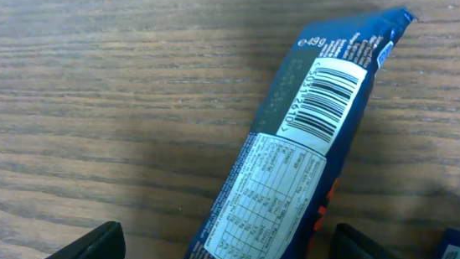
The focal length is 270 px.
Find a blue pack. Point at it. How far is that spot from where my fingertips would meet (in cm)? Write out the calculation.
Where the fingertips would meet: pixel (222, 238), depth ≈ 9.5 cm
Blue pack: pixel (245, 254), depth ≈ 7.8 cm
Ahead = object depth - fingertip depth = 7.8 - 9.5 = -1.7 cm
Right of the fingertips ≈ 0.7 cm
Down from the fingertips ≈ -0.1 cm
Total distance = √(ahead² + right² + down²) = √((-1.7)² + 0.7² + (-0.1)²) = 1.8 cm
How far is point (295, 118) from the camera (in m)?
0.09
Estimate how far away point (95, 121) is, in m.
0.13
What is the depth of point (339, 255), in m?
0.09
